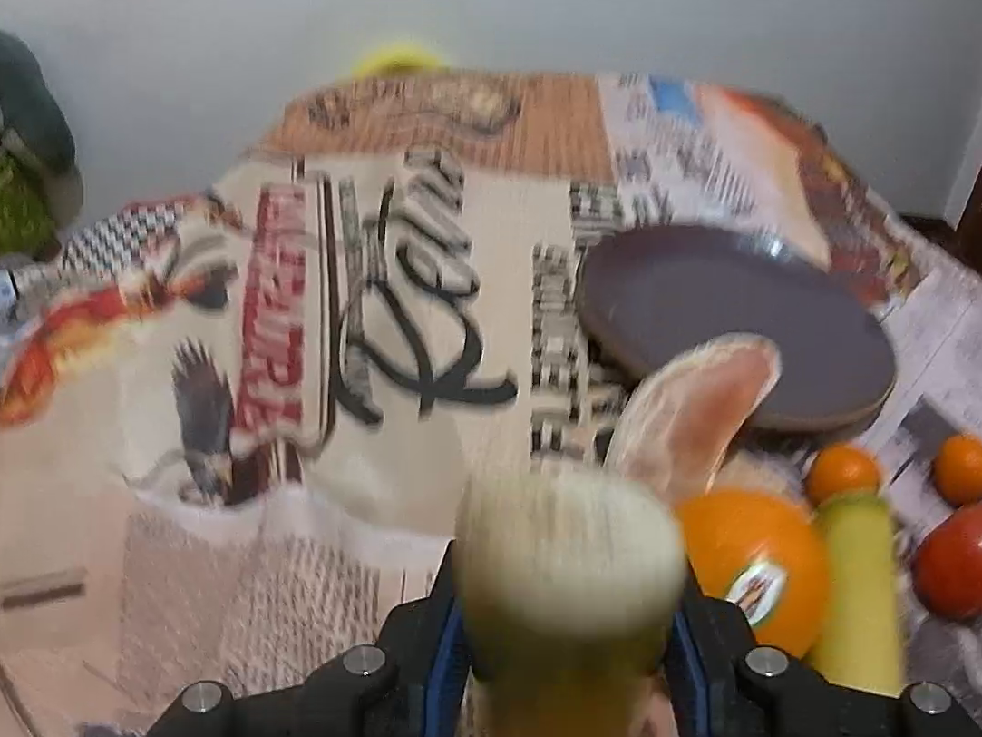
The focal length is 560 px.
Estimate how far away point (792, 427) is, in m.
0.242
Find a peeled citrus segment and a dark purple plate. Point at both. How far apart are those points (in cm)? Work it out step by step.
Peeled citrus segment: at (681, 419), depth ≈ 21.6 cm
Dark purple plate: at (666, 288), depth ≈ 33.0 cm
Difference across the image ≈ 7.9 cm
Depth difference = 33.0 − 21.6 = 11.4 cm
Total distance = √(difference across the image² + depth difference²) = √(7.9² + 11.4²) = 13.9 cm
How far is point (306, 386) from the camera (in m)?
0.251
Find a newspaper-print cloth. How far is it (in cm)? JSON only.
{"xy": [238, 431], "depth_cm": 21.6}
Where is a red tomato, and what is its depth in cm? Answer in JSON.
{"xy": [967, 558], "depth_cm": 17.6}
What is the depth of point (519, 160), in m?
0.454
